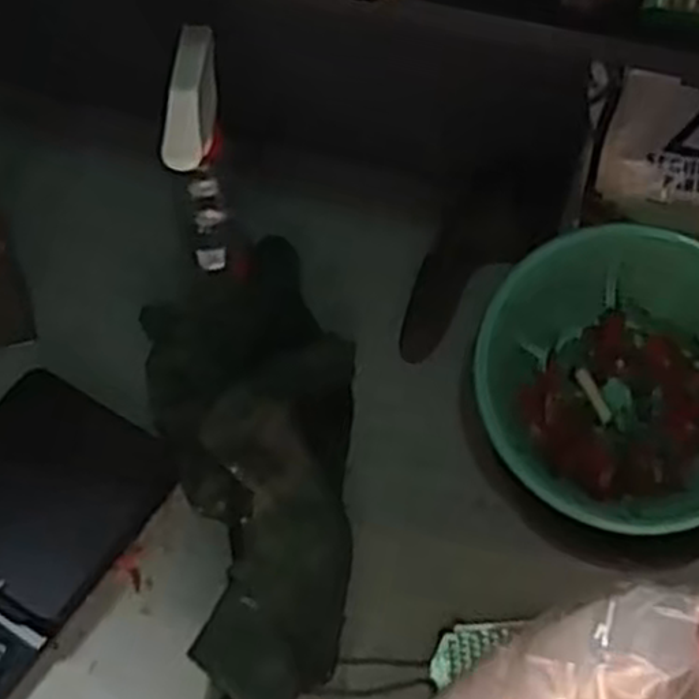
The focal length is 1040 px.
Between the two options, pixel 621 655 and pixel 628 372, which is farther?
pixel 628 372

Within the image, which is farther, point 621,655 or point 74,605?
point 74,605

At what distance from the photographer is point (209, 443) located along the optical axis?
0.648 metres

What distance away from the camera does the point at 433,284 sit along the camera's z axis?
2.544 ft

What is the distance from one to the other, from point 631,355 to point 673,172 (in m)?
0.127

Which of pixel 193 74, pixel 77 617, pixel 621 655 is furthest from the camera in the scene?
pixel 77 617

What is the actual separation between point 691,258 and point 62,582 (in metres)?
0.446

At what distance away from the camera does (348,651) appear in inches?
25.75

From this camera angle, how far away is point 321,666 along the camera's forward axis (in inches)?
25.17

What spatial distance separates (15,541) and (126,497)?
0.229 feet

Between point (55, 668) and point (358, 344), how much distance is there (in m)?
0.287

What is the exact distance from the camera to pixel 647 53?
0.658 m

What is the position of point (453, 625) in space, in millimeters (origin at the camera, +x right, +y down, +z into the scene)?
(66, 171, 661)

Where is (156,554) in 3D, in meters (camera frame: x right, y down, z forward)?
(-0.121, 0.129, 0.680)

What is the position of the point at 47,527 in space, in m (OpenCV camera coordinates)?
(-0.188, 0.110, 0.675)

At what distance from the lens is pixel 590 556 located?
2.243 feet

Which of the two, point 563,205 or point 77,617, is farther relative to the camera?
point 563,205

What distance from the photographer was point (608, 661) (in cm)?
39.1

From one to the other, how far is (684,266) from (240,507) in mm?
324

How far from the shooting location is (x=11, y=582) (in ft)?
2.146

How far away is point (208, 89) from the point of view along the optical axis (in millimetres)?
608

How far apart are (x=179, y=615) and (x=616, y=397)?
0.314 m

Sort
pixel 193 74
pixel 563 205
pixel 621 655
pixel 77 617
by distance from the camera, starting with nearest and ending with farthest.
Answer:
pixel 621 655 → pixel 193 74 → pixel 77 617 → pixel 563 205
